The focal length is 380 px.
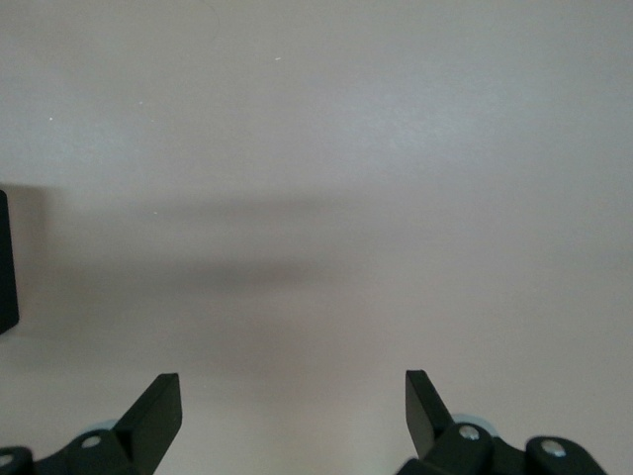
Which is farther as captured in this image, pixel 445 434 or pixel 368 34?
pixel 368 34

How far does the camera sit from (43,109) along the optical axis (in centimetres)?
55.8

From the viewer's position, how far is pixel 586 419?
0.587 m

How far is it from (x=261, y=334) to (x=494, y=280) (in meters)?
0.360

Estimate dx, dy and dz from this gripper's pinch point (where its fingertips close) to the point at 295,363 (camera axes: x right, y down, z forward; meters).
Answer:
(-0.027, 0.138, 0.444)

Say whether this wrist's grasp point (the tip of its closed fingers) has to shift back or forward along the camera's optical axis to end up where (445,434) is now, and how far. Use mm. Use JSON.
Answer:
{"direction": "back", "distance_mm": 57}

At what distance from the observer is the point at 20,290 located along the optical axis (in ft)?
2.039

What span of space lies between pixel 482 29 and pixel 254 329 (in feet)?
1.736

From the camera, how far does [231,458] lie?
2.143 feet

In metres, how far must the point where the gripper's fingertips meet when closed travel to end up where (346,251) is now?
0.406

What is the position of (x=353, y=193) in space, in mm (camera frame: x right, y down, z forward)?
(49, -65, 546)

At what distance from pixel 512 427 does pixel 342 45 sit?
0.629 meters

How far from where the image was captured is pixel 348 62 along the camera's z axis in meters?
0.511

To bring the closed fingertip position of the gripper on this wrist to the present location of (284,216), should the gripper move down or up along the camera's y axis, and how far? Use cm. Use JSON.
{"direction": "up", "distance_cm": 9.3}

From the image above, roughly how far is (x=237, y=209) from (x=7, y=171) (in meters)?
0.364

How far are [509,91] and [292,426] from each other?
0.599 meters

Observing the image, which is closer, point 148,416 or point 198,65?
point 148,416

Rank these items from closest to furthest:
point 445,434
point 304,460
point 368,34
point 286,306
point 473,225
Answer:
point 445,434, point 368,34, point 473,225, point 286,306, point 304,460

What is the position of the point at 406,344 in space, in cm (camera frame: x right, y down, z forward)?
(13.3, 16.2, 58.6)

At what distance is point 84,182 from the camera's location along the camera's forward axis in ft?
1.889

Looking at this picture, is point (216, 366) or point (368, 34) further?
point (216, 366)

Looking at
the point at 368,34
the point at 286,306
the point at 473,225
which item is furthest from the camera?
the point at 286,306

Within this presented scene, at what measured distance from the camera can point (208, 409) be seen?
2.090ft

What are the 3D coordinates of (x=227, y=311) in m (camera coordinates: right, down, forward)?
(-0.142, 0.113, 0.599)

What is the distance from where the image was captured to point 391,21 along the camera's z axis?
1.634ft

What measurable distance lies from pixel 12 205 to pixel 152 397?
636mm

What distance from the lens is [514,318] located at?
0.564 metres
